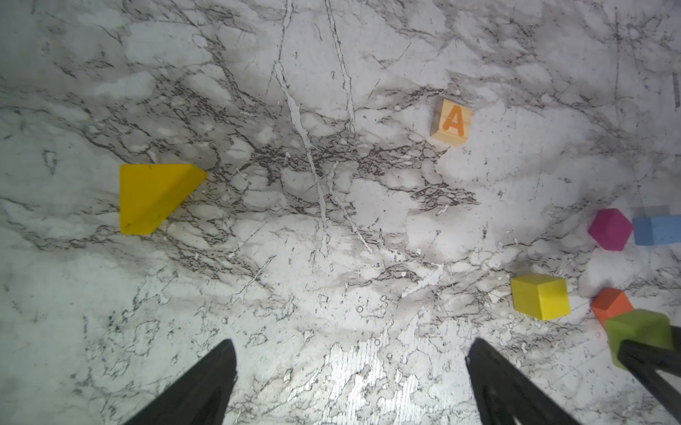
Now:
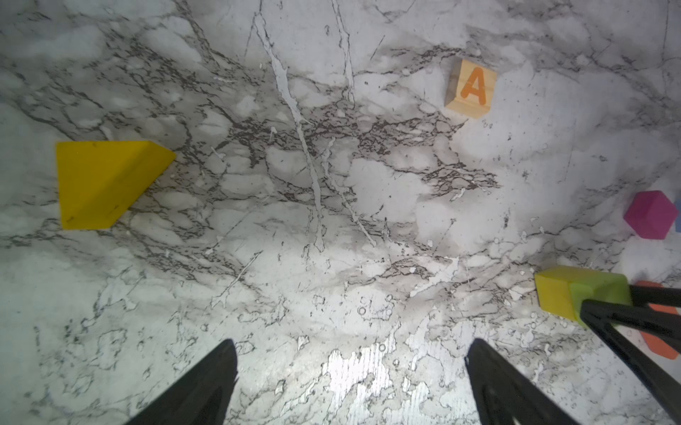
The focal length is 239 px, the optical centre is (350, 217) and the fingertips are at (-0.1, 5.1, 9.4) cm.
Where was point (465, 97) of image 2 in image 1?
[446, 129]
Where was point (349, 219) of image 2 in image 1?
[349, 229]
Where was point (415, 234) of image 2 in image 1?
[406, 243]
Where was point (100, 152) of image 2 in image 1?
[154, 173]
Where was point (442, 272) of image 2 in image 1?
[429, 277]
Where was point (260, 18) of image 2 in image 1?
[279, 65]
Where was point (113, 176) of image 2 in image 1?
[162, 192]
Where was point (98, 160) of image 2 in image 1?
[152, 179]
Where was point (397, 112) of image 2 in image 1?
[390, 140]
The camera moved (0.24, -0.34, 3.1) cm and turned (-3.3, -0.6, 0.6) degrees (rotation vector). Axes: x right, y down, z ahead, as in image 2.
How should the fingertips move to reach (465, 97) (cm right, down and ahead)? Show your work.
Match in image 1: (446, 129)
Lens distortion: small
Corrected for the turn = (446, 129) rotated by (3.3, 0.6, -0.6) degrees = (450, 112)
Disparity in x = 450 − 465 = -15 px
Pixels from centre = 450 − 350 = 100 px
Depth = (focal length × move right − pixels from centre × move ahead) / disparity = (239 × 0.24 − 100 × 3.1) / (-15) = (57.36 − 310) / (-15) = -252.64 / (-15) = 16.8 cm
Right of the camera ≈ 8.1 cm
Down from the camera ≈ -8.0 cm
From the fingertips = (right, down, depth) − fingertips = (8.1, -8.0, 16.8) − (-0.1, 5.1, 9.4) = (8.2, -13.1, 7.4) cm
Between the fingers? no
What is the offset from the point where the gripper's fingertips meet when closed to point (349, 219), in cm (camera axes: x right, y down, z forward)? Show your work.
Match in image 1: (349, 229)
Lens distortion: small
Corrected for the turn = (349, 229) rotated by (3.3, 0.6, -0.6) degrees = (352, 215)
Disparity in y = 215 − 219 = -4 px, too small to triangulate
Depth ≈ 17.4 cm
Right of the camera = (x − centre x) × depth / focal length = (349 − 350) × 17.4 / 239 = -0.1 cm
Down from the camera = (y − centre y) × depth / focal length = (219 − 217) × 17.4 / 239 = 0.1 cm
From the fingertips = (right, down, depth) − fingertips = (-0.1, 0.1, 17.4) − (-0.1, 5.1, 9.4) = (0.0, -5.0, 8.0) cm
Between the fingers? no
